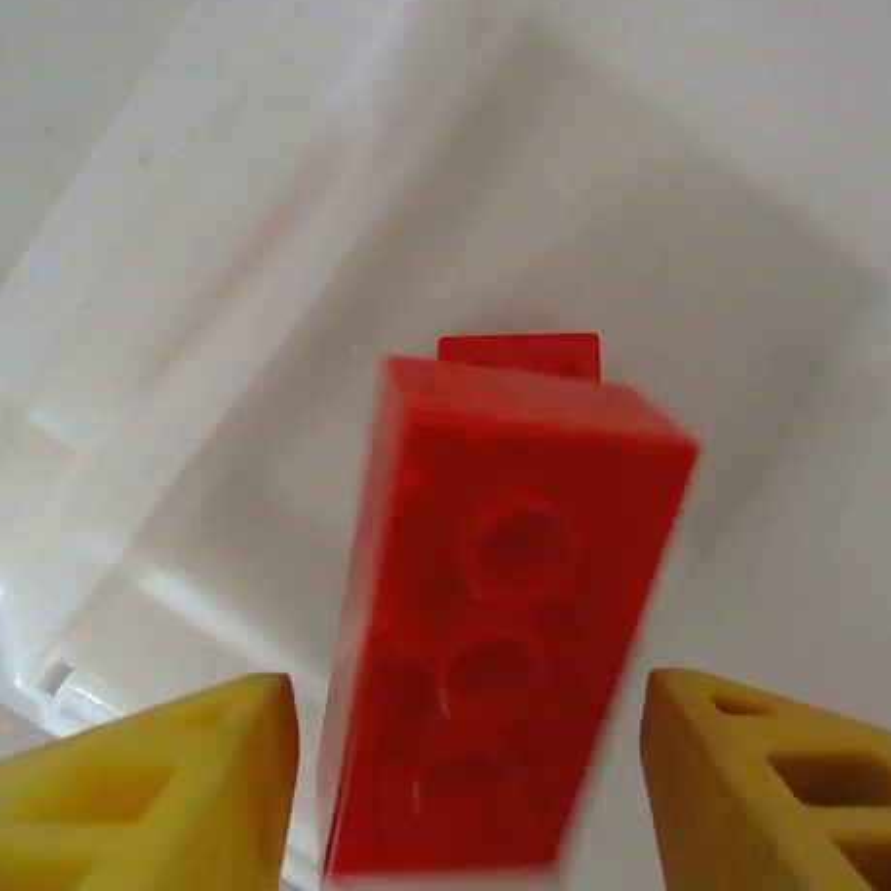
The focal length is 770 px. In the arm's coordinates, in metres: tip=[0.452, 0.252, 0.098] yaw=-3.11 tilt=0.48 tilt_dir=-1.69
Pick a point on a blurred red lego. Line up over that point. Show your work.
Blurred red lego: at (494, 620)
Going straight down, the gripper lands at: (469, 714)
Offset right in the picture ≈ 0.001 m
Offset up in the picture ≈ 0.015 m
Picture right, in the arm's axes = (cos(yaw), sin(yaw)) = (cos(-3.11), sin(-3.11)) = (-1.000, -0.032)
Picture up, in the arm's axes = (-sin(yaw), cos(yaw)) = (0.032, -1.000)
Move = offset right × picture right + offset up × picture up = 0.001 × (-1.000, -0.032) + 0.015 × (0.032, -1.000) = (-0.001, -0.015) m
Target = tip + move = (0.452, 0.252) + (-0.001, -0.015) = (0.451, 0.237) m
Length of the move = √((-0.001)² + (-0.015)²) = 0.015 m
Lined up before the move (within 0.02 m)? 0.015 < 0.02, so yes
